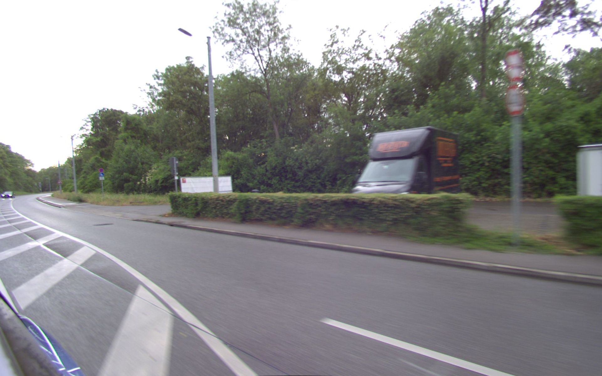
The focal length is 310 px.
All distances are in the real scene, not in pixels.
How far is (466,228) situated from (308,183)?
751 inches

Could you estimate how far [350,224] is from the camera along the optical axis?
896 cm

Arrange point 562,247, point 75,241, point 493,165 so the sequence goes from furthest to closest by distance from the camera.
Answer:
point 493,165, point 75,241, point 562,247

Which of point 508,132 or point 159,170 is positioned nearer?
point 508,132

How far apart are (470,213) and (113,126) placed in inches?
2387

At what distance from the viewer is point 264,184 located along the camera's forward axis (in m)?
27.2

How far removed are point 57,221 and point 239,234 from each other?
13.4 meters

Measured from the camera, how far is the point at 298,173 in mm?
25639

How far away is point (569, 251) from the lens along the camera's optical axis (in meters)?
5.50

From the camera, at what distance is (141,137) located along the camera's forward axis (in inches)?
1784

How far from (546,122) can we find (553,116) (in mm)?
365

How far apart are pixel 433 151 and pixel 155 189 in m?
34.0

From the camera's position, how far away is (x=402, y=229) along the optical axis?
313 inches

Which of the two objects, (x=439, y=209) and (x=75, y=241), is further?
(x=75, y=241)

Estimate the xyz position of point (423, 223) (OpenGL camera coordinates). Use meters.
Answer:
(3.11, -0.87, -7.65)

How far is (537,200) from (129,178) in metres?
38.3

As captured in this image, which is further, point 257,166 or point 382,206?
point 257,166

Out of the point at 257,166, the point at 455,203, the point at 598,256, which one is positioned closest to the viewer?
the point at 598,256

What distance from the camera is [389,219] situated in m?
8.25

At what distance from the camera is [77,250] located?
796 cm

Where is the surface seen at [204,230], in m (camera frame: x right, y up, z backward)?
(-3.23, -1.49, -10.98)

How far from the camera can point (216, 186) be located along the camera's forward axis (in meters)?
17.2

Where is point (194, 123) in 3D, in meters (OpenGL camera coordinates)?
(-12.19, 7.37, -37.62)
